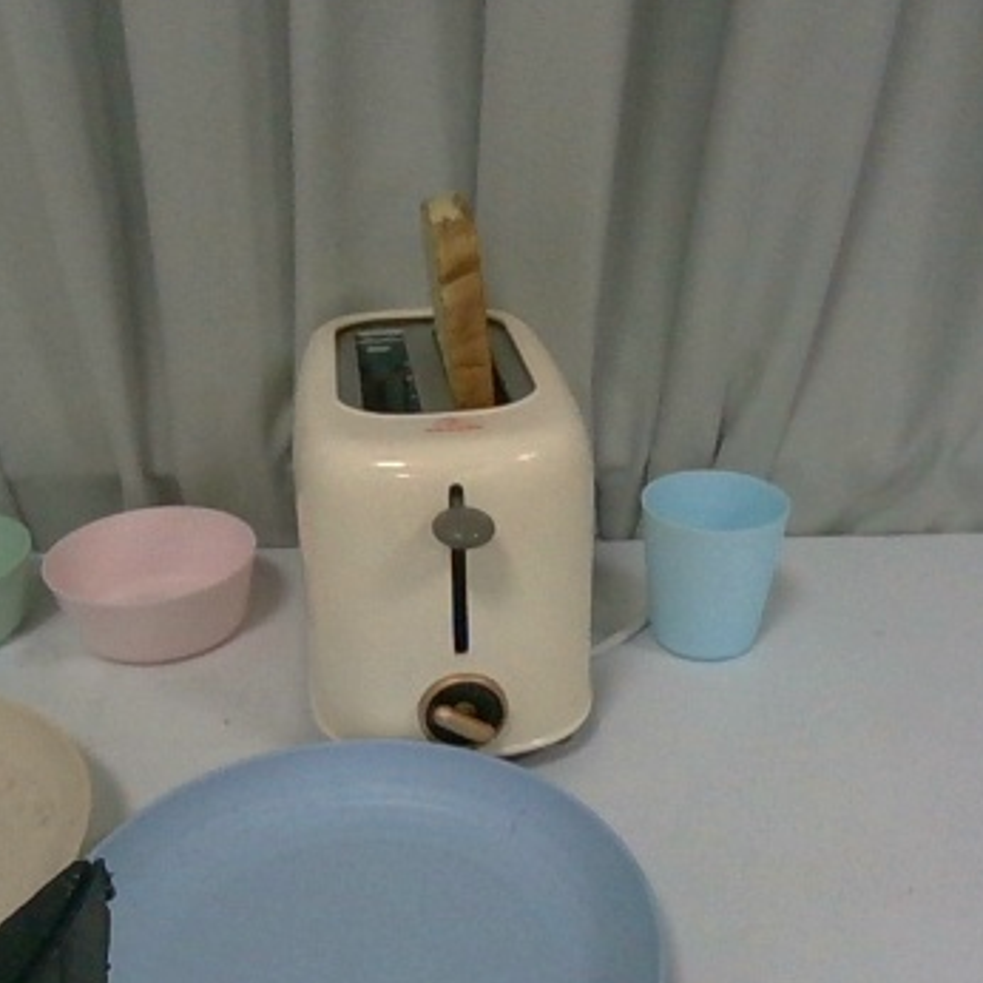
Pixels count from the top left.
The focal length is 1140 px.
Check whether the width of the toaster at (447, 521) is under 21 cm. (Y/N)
Y
